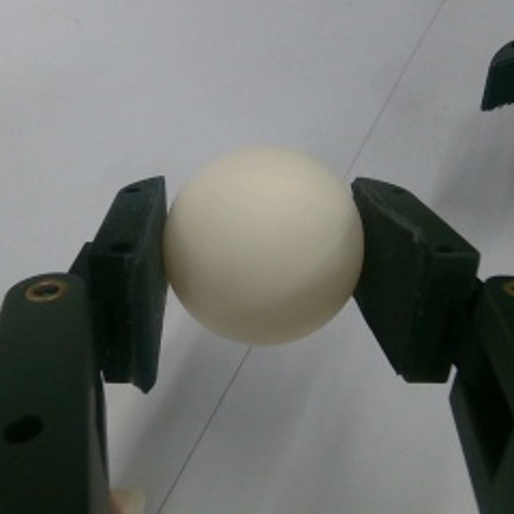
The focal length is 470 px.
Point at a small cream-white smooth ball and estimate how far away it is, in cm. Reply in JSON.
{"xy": [264, 245], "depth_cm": 8.9}
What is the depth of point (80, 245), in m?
0.158
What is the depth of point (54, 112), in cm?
18.1
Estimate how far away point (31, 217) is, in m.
0.159
